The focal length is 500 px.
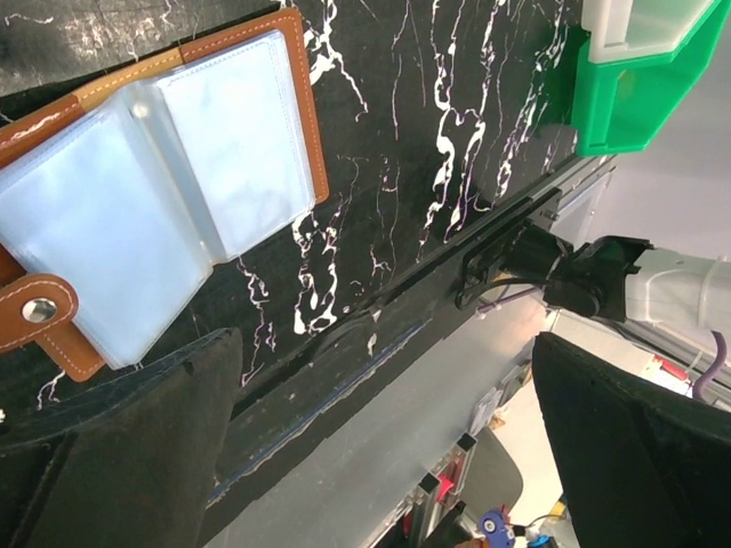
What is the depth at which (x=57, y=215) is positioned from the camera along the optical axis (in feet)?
0.553

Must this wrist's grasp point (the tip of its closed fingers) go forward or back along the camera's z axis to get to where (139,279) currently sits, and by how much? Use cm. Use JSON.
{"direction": "forward", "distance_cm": 5.7}

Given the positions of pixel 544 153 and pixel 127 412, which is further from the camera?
pixel 544 153

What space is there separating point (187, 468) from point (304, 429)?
0.324 metres

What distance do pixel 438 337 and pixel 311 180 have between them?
327 mm

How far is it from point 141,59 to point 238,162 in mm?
56

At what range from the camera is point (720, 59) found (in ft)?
1.858

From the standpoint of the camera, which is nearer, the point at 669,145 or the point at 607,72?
the point at 607,72

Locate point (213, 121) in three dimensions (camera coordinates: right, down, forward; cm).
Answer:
(-6.3, -6.3, 20.8)

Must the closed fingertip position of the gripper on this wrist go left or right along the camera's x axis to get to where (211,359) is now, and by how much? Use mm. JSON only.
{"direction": "left", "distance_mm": 44}

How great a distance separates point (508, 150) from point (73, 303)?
384mm

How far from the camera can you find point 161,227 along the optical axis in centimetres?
21.1

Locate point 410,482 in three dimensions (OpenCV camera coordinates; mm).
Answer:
(73, 336, 788)

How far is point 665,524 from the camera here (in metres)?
0.074

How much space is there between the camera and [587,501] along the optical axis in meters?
0.104

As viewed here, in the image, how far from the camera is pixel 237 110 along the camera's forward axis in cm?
21.3

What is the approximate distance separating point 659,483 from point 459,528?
3.807 feet

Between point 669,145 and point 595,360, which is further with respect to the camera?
point 669,145

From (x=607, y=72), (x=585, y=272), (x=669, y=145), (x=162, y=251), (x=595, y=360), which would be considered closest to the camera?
(x=595, y=360)

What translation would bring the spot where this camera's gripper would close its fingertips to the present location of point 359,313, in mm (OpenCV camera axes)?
(-10, 13, 253)

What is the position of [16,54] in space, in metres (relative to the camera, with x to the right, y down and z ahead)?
(-0.110, -0.069, 0.160)

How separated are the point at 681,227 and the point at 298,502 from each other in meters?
0.645

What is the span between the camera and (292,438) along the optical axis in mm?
420

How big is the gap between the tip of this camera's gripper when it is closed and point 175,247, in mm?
119

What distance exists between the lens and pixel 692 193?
2.180 ft

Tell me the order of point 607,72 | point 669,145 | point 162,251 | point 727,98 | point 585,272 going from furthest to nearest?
point 669,145
point 727,98
point 585,272
point 607,72
point 162,251

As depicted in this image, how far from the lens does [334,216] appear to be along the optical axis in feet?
1.035
